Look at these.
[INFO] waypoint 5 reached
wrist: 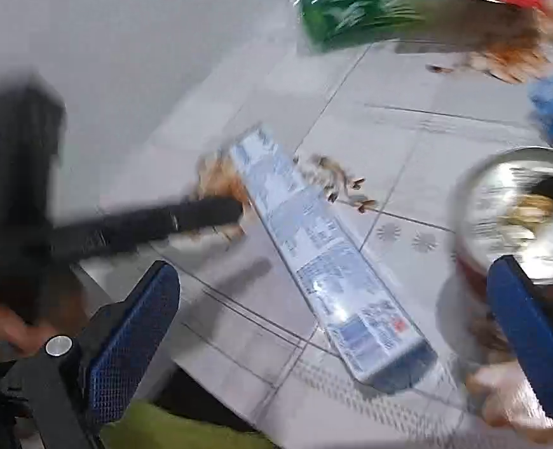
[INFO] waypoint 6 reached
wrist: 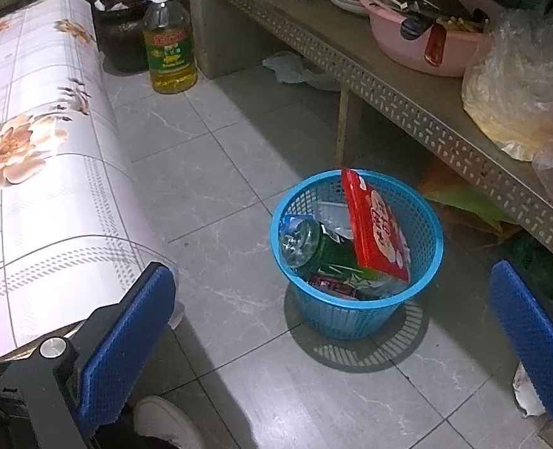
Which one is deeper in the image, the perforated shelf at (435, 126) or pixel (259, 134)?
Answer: pixel (259, 134)
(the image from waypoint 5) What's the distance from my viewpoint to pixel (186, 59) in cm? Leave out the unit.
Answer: 45.7
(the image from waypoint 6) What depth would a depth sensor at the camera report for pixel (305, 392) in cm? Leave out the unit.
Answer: 61.8
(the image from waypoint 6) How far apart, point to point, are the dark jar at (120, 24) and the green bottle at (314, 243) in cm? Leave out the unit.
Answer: 108.1
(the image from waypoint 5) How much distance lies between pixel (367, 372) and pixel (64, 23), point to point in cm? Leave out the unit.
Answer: 41.5
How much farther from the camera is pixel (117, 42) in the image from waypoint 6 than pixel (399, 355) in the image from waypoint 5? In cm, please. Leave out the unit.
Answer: 99.7
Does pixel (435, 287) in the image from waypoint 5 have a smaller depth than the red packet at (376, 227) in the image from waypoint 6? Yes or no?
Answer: yes
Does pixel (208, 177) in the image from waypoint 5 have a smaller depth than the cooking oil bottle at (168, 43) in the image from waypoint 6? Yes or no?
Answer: yes
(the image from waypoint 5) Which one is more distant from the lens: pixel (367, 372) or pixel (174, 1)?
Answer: pixel (174, 1)
